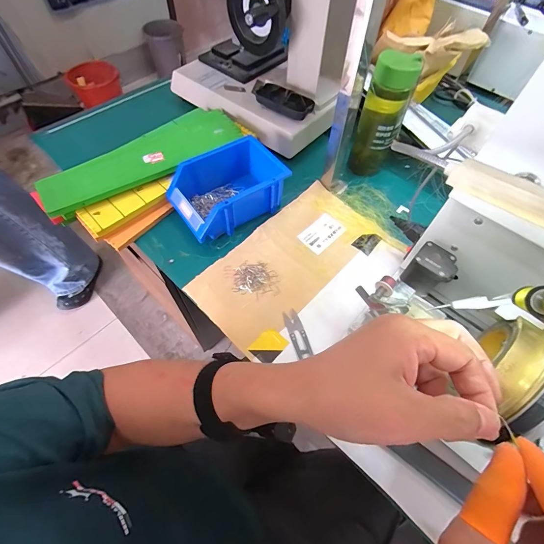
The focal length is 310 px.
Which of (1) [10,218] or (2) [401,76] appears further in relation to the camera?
(1) [10,218]

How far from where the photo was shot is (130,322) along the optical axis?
1299mm

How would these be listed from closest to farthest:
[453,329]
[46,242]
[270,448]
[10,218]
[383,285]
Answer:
[453,329], [383,285], [270,448], [10,218], [46,242]

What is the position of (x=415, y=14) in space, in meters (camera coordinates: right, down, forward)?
(0.298, -0.533, 0.634)

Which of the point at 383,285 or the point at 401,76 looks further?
the point at 401,76

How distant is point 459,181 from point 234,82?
642mm

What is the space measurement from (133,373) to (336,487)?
1.375 ft

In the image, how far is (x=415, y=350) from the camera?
0.640ft

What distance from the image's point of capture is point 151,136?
60.5cm

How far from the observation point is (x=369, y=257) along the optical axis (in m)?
0.50

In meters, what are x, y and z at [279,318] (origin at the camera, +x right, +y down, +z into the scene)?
(0.011, 0.069, 0.448)

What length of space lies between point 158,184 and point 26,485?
452mm

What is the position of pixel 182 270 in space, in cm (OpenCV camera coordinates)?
(-14.4, -0.2, 49.3)

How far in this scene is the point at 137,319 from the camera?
4.272 feet

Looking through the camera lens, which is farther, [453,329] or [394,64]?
[394,64]

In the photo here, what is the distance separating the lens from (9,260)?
100.9cm

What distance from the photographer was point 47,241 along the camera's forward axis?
1.05 m

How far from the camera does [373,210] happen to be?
544 mm

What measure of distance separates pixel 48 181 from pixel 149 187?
0.15 m

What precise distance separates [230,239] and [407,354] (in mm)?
377

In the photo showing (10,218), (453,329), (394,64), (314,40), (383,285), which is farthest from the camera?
(10,218)

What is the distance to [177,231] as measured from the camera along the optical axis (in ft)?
1.72

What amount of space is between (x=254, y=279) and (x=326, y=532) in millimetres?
389
